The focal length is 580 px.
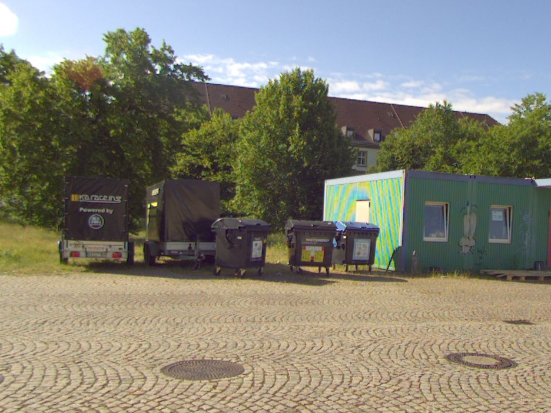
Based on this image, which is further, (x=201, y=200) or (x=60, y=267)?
(x=201, y=200)

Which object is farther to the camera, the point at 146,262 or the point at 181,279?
the point at 146,262

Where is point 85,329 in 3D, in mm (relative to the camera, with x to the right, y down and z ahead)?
(-2592, 1626, 7983)

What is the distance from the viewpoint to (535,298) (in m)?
12.4

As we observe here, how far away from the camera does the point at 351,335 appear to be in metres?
7.62

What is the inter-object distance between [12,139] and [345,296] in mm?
27139

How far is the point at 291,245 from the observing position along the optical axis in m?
15.7

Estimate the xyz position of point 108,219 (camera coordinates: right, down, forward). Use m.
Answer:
(-4.35, 0.33, 15.36)

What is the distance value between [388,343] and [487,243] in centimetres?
1240

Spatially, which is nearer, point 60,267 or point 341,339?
point 341,339

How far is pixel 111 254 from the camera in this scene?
1535cm

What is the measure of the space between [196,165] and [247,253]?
47420mm

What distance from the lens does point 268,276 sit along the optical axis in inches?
571

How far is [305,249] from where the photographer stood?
15626 mm

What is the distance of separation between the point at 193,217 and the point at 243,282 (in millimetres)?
3771

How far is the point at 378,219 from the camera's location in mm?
18428

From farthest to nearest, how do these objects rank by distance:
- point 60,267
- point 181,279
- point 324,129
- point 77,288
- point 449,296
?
point 324,129, point 60,267, point 181,279, point 449,296, point 77,288

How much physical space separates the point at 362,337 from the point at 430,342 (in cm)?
88

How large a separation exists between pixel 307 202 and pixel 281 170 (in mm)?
2945

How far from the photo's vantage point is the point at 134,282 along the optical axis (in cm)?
1269

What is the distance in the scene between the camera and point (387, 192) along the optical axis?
18032mm

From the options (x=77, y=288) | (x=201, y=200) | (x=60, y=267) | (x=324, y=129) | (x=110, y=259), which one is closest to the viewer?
(x=77, y=288)

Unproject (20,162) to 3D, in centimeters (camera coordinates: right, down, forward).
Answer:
(-1410, -229, 3305)
